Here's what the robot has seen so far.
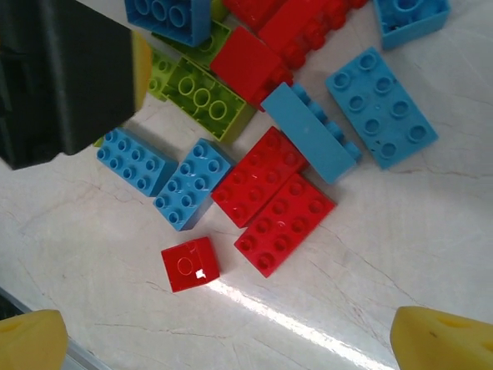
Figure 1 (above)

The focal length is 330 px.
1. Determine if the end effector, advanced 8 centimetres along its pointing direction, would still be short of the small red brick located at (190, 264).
Yes
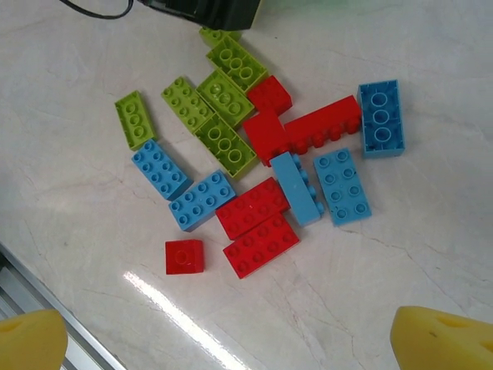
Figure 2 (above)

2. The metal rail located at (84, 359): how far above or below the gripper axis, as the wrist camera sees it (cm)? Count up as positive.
-23.1
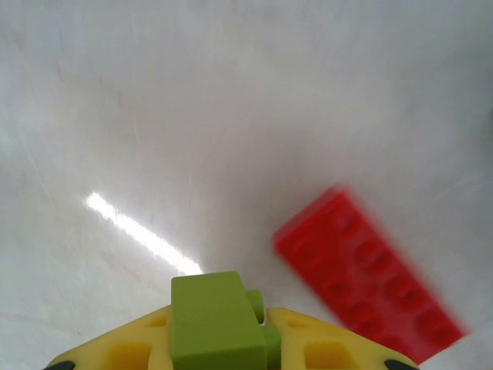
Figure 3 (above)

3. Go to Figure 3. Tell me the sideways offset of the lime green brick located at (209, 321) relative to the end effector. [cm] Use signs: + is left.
0.4
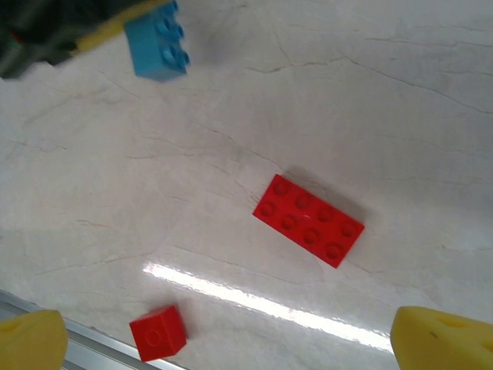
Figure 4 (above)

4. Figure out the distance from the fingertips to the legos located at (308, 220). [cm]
12.6
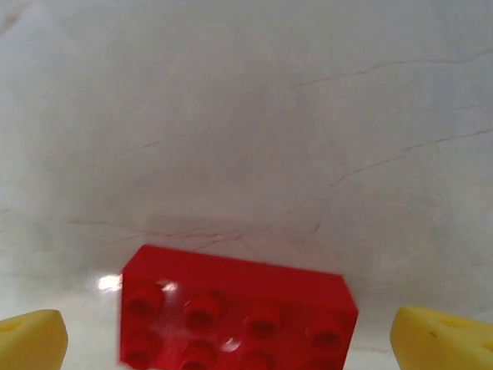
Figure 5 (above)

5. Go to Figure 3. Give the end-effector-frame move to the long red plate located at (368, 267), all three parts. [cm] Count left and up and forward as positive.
[-4.7, 0.5, 2.0]
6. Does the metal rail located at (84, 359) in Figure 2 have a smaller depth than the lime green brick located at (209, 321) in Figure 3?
No
